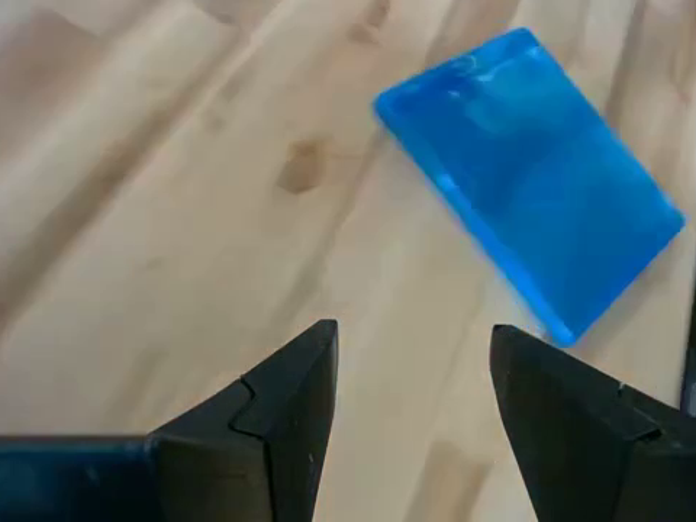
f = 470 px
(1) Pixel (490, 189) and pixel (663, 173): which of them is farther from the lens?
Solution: Pixel (663, 173)
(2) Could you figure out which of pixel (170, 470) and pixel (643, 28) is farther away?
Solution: Pixel (643, 28)
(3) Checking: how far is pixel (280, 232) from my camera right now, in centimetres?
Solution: About 24.5 cm
